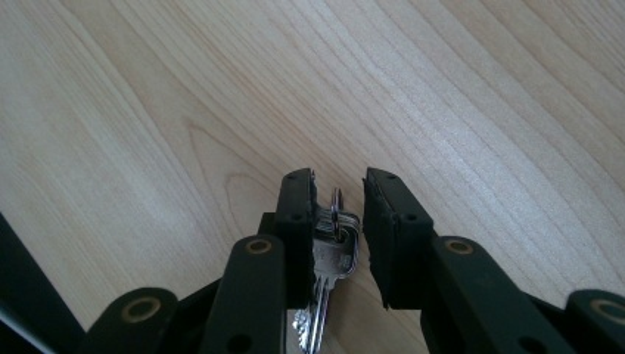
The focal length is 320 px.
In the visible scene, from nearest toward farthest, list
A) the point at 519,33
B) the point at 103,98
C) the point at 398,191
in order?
the point at 398,191, the point at 519,33, the point at 103,98

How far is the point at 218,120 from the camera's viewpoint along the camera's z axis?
0.14 metres

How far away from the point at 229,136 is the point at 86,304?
103mm

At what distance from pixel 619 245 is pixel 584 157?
1.36 inches

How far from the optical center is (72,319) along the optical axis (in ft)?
0.51

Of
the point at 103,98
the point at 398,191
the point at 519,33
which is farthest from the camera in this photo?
the point at 103,98

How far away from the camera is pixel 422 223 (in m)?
0.07

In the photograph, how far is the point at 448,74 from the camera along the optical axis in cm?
12.5

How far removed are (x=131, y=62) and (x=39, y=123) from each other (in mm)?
55

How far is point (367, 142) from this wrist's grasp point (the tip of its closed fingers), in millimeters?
30

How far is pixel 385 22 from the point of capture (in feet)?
0.42

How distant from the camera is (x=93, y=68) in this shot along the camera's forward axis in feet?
0.48

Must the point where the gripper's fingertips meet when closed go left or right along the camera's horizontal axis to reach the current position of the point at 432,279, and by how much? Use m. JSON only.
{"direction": "right", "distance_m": 0.018}

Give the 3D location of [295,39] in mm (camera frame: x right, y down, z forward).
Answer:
(-7, -58, 134)

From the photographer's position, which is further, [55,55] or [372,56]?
[55,55]

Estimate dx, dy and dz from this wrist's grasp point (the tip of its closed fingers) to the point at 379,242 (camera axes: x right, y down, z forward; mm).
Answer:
(9, 11, -29)

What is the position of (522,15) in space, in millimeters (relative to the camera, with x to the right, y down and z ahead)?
(81, -62, 122)

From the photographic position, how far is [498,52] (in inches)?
4.84

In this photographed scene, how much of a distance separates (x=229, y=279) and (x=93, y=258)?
122 mm

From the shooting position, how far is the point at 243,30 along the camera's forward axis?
0.14m

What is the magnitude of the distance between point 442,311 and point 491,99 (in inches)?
3.61

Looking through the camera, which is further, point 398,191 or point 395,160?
point 395,160

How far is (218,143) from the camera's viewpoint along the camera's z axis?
0.454ft

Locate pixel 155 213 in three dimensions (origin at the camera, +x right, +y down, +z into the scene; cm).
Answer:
(-7.0, 1.6, 14.2)

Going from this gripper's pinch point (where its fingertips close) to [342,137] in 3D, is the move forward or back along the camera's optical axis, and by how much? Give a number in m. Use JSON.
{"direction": "forward", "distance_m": 0.019}
